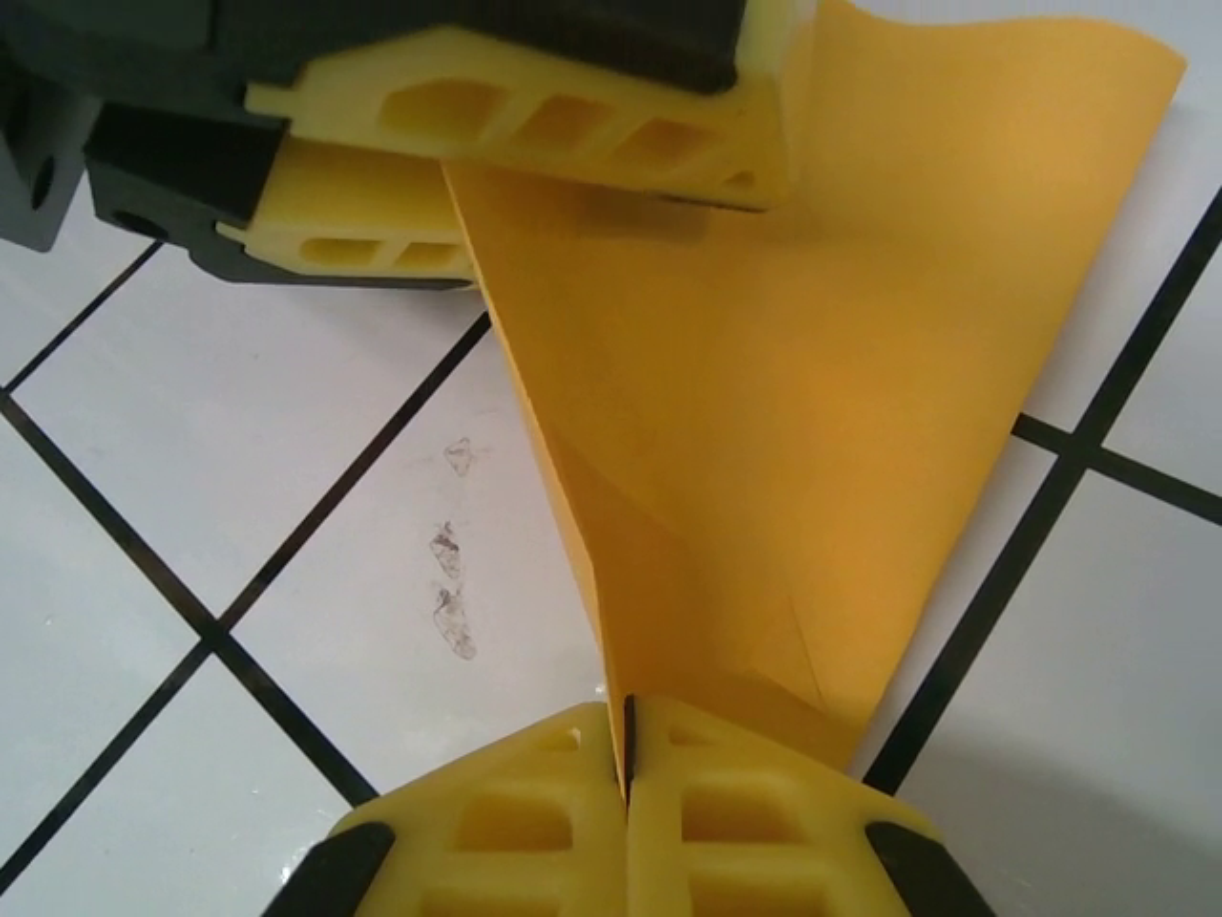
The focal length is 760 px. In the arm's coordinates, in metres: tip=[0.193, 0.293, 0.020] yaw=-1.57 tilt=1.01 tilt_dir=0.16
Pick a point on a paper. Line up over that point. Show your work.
Paper: at (774, 400)
Spot straight below the gripper: (650, 761)
Offset right in the image ≈ 0.024 m
Offset up in the image ≈ 0.050 m
Image right, in the arm's axes = (cos(yaw), sin(yaw)) = (cos(-1.57), sin(-1.57)) = (0.001, -1.000)
Image up, in the arm's axes = (-sin(yaw), cos(yaw)) = (1.000, 0.001)
Move = offset right · image right + offset up · image up = 0.024 · (0.001, -1.000) + 0.050 · (1.000, 0.001) = (0.050, -0.024) m
Goal = tip + move = (0.193, 0.293) + (0.050, -0.024) = (0.243, 0.269) m
Distance to move = √(0.050² + (-0.024)²) = 0.055 m
Lined up already (within 0.02 m)? 0.055 ≥ 0.02, so no
